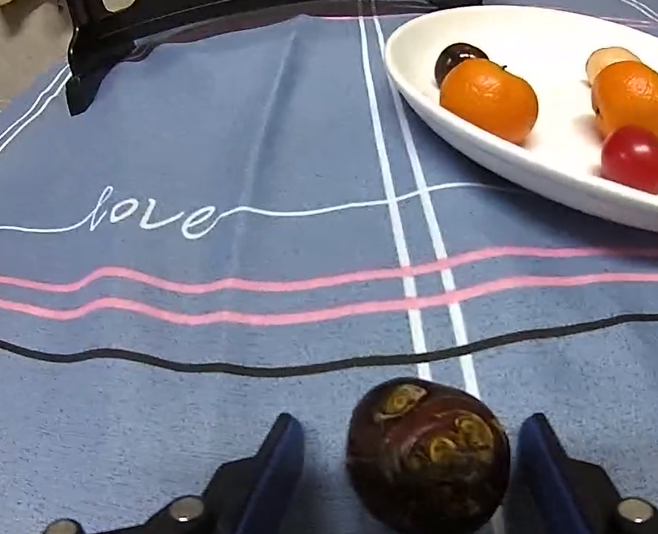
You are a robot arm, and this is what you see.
How far off is the blue cloth at (187,427) from the surface at (329,319)? -> 57 mm
How far off is the surface at (567,173) from the surface at (444,312)? -> 62 mm
How far off is the surface at (480,18) from the surface at (125,185)? -> 251 mm
How far off is the surface at (289,336) from the surface at (204,356)? -> 28 mm
